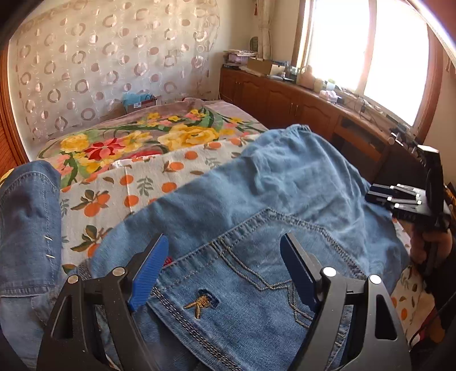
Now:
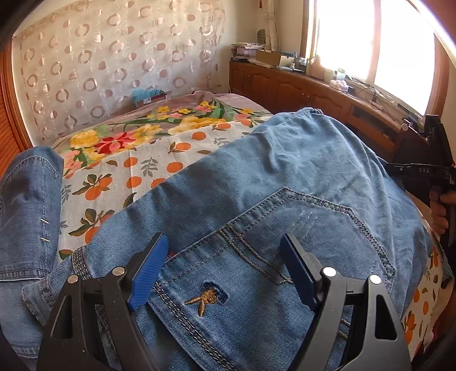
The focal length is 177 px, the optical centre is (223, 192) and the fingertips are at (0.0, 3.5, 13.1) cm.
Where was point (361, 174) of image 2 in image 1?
[341, 195]
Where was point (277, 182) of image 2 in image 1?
[261, 203]
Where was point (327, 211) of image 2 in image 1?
[303, 230]
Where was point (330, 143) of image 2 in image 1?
[314, 163]
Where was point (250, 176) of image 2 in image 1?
[238, 197]
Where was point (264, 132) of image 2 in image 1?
[252, 156]
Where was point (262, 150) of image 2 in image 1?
[249, 174]
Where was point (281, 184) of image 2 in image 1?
[264, 205]
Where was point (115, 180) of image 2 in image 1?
[113, 198]
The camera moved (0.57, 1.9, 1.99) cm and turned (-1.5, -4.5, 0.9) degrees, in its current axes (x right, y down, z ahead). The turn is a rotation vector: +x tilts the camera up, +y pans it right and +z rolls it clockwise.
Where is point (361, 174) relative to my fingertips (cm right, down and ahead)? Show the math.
Match in image 1: (341, 195)
Lens distortion: too large to triangulate
Depth by eye: about 18.6 cm
Right of the camera: about 18.9 cm
Down from the camera: about -2.5 cm
Offset = (right, down, depth) - fingertips = (18.9, -2.5, 18.6) - (0.0, 3.5, 13.1) = (18.9, -6.0, 5.5) cm
Is that point where the fingertips would close? no
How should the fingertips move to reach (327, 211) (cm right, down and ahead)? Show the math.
Match in image 1: (303, 230)
Lens distortion: too large to triangulate
Depth by eye: about 14.4 cm
Right of the camera: about 9.6 cm
Down from the camera: about 1.8 cm
Offset = (right, down, depth) - fingertips = (9.6, 1.8, 14.4) - (0.0, 3.5, 13.1) = (9.6, -1.7, 1.3) cm
Is that point where the fingertips would close? no
